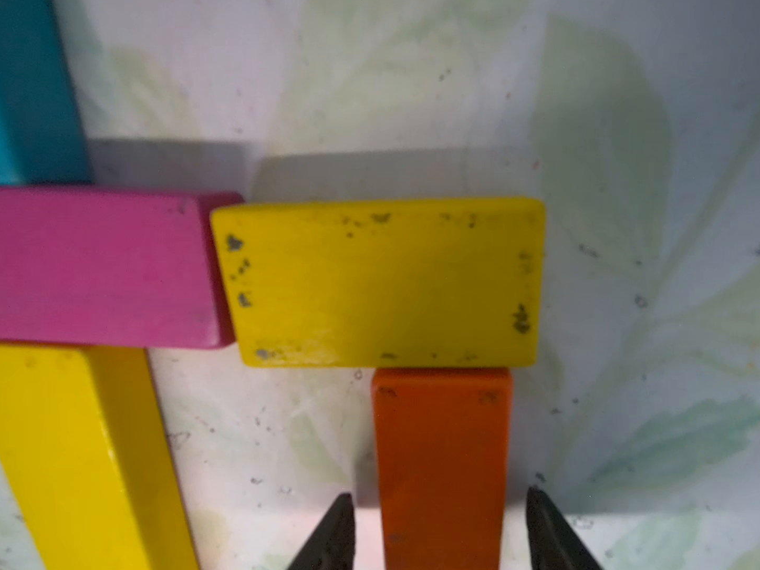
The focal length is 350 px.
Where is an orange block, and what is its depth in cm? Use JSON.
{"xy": [441, 458], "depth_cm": 7.6}
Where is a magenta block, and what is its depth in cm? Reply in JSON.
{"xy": [70, 267], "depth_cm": 6.7}
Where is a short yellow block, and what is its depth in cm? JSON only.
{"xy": [381, 282], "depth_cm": 6.5}
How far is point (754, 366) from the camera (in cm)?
8.3
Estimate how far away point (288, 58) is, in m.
0.067
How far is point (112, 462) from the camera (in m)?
0.081
